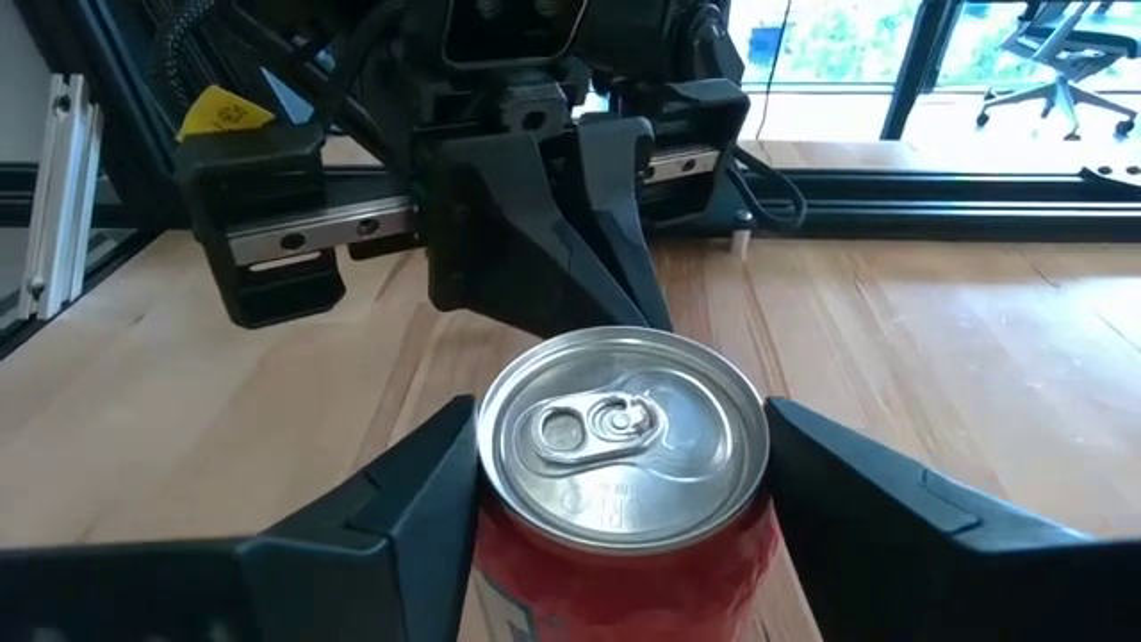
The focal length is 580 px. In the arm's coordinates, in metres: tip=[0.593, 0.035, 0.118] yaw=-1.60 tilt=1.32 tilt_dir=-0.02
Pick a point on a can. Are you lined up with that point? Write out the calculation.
Can: pixel (628, 537)
Where the gripper would land if lowered vertically: (637, 421)
Gap right in the picture ~ -0.003 m
Gap up in the picture ~ -0.027 m
Picture right, in the arm's axes = (cos(yaw), sin(yaw)) = (cos(-1.60), sin(-1.60)) = (-0.029, -1.000)
Picture up, in the arm's axes = (-sin(yaw), cos(yaw)) = (1.000, -0.029)
Move = gap right * picture right + gap up * picture up = -0.003 * (-0.029, -1.000) + (-0.027) * (1.000, -0.029) = (-0.027, 0.004) m
Target = tip + move = (0.593, 0.035) + (-0.027, 0.004) = (0.566, 0.039) m
Length of the move = sqrt((-0.027)**2 + 0.004**2) = 0.027 m
Lined up (within 0.02 m)? 0.027 >= 0.02, so no
